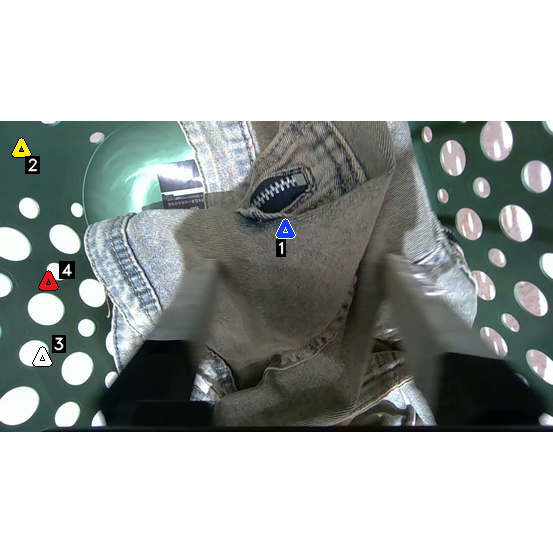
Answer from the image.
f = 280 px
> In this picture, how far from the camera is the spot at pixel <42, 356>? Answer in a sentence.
Its depth is about 5.9 inches.
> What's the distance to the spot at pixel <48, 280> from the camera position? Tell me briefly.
About 6.4 inches.
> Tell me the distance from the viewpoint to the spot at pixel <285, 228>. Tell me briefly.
Roughly 5.6 inches from the viewpoint.
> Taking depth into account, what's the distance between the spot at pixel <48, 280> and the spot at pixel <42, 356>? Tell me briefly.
1.7 inches or so.
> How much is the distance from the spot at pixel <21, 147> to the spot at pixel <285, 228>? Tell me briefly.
Around 5.7 inches.
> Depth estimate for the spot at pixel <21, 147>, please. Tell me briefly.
Looks like 5.7 inches.
